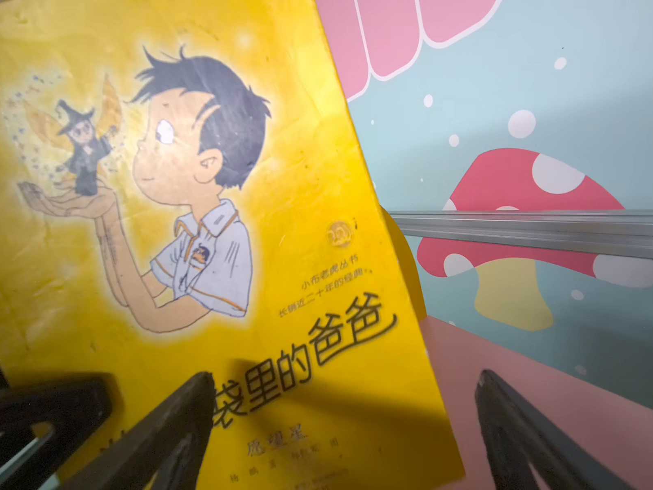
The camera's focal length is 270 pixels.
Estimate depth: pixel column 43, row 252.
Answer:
111 mm
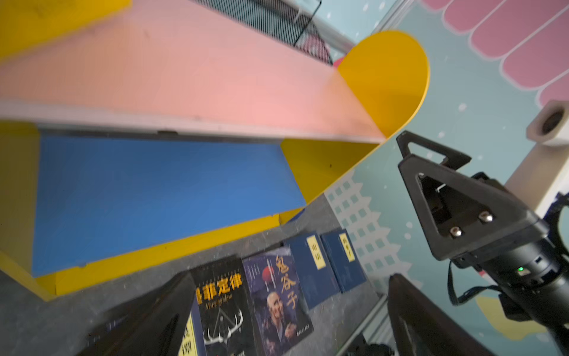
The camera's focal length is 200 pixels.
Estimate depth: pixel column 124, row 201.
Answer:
325 mm
